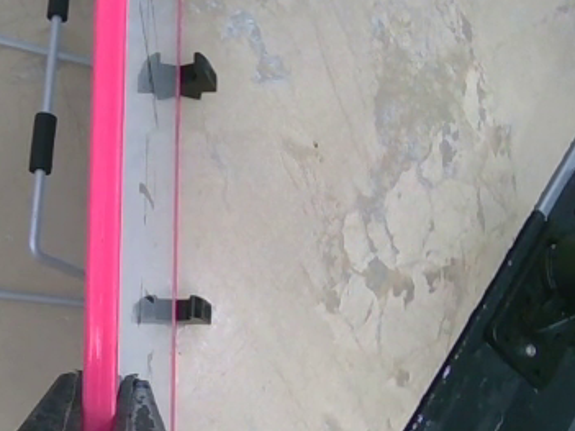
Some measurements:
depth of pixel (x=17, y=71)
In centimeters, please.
40.7 cm
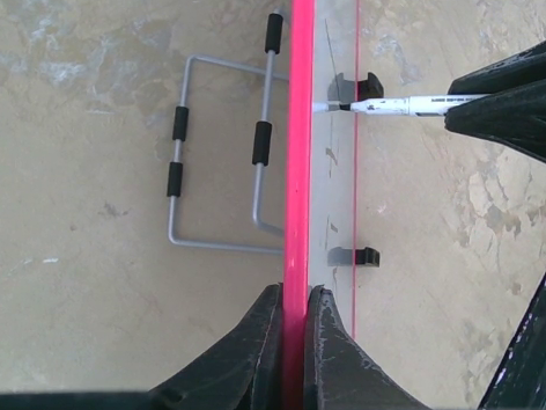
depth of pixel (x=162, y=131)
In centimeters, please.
39.9 cm
